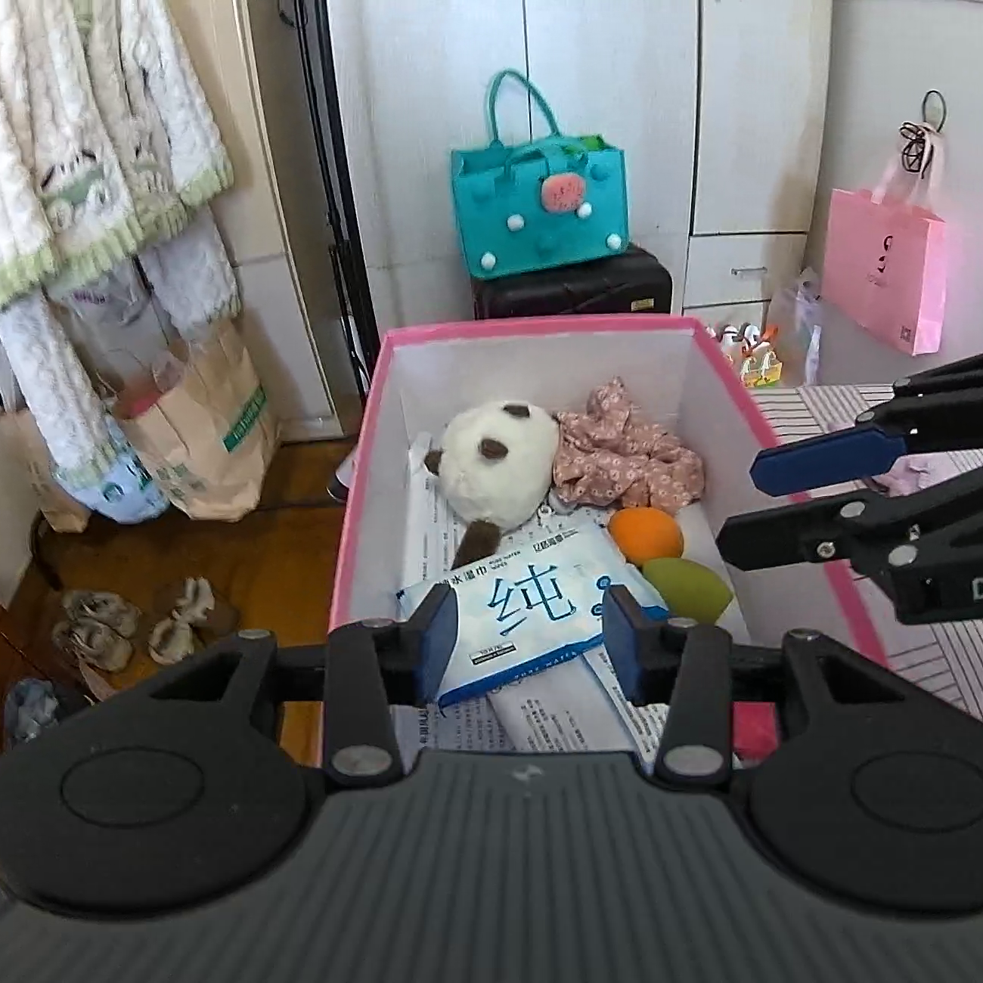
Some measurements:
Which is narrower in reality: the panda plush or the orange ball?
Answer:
orange ball
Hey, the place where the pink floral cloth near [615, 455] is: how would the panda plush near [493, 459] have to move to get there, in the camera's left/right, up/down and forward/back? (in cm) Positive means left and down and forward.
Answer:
(-7.4, -0.3, 2.4)
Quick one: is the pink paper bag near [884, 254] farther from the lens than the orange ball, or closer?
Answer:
farther
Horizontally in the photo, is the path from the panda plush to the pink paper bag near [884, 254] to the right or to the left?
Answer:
right
